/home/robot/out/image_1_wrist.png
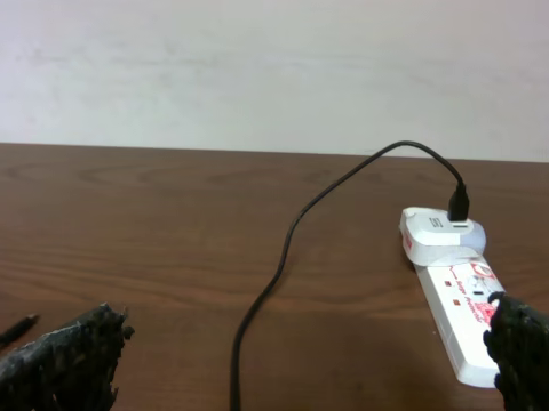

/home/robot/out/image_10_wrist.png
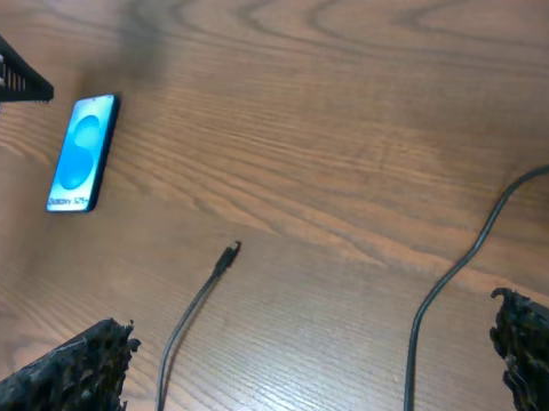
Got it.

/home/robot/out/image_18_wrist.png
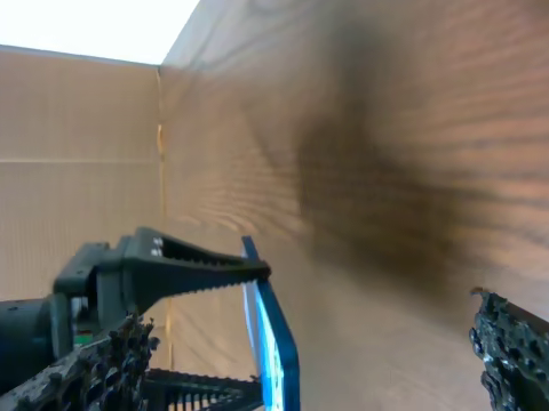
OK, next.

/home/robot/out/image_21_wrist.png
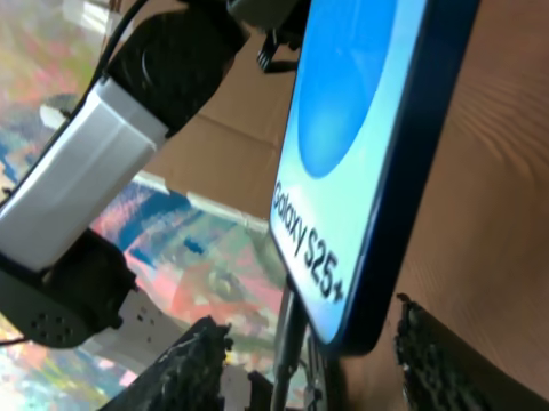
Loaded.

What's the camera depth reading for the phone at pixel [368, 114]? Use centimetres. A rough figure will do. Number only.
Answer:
7
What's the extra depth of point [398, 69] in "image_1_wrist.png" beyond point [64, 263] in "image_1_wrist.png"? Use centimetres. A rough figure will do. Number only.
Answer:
16
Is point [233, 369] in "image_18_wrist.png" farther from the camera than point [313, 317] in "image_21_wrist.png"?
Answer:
Yes
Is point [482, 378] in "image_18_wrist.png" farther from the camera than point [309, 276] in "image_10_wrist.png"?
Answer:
No
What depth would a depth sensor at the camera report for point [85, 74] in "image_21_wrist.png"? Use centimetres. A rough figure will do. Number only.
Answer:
88
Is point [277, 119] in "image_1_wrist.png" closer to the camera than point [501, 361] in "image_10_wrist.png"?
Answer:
No
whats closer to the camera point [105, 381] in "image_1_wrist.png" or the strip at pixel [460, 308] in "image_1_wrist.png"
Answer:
point [105, 381] in "image_1_wrist.png"
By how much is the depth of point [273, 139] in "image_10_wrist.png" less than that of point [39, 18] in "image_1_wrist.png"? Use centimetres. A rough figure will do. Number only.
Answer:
17
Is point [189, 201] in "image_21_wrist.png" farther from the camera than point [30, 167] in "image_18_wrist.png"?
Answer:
Yes
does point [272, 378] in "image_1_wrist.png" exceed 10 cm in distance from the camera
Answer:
Yes
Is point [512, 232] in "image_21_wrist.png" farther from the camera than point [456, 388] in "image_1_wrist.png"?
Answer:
Yes
